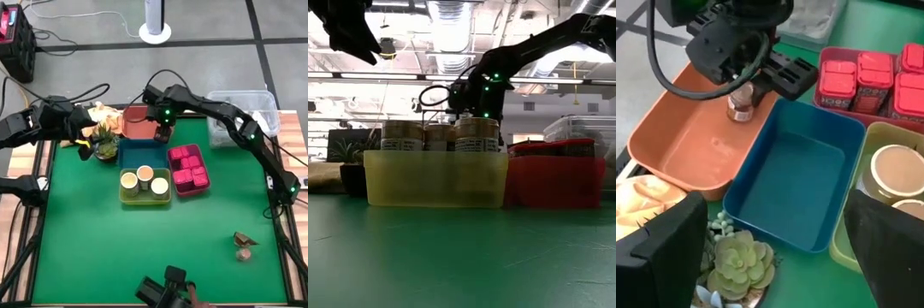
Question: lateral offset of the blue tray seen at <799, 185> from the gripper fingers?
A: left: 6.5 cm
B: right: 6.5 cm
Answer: B

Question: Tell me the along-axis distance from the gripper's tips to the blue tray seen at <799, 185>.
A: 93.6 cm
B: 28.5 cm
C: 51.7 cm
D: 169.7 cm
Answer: B

